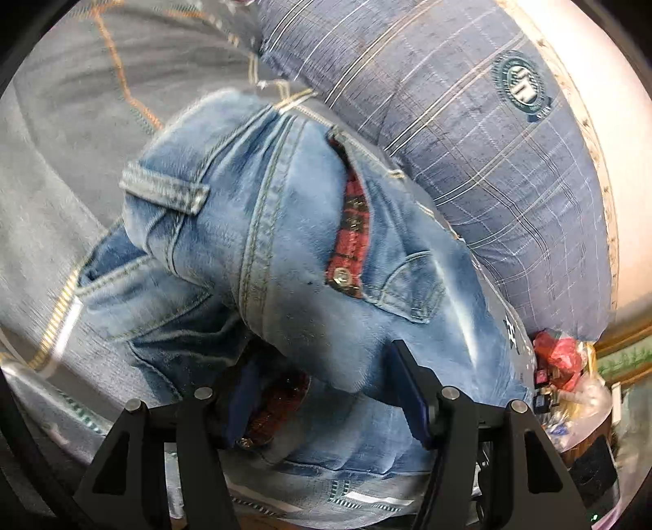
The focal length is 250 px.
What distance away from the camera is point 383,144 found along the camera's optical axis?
15.07 inches

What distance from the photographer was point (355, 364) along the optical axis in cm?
10.3

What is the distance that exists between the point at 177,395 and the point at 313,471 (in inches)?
3.65

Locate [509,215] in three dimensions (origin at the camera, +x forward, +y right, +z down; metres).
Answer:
(0.415, 0.395, -0.134)

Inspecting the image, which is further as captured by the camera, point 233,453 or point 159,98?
point 159,98

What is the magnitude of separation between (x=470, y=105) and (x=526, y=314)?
636mm

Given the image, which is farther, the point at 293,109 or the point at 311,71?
the point at 311,71

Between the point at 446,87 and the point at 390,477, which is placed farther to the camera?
the point at 446,87

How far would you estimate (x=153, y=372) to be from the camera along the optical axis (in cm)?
9.5

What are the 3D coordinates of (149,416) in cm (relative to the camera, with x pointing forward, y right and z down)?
(6.0, -5.9, 4.7)

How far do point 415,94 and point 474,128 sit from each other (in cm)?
12.1

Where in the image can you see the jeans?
[285,253]

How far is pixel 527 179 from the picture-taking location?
357mm

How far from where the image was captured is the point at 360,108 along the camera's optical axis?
1.124 ft

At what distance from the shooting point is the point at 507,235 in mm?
446

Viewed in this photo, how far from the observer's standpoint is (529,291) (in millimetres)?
533

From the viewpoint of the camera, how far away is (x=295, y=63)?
29.5 centimetres

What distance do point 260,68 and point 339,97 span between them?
0.140 m
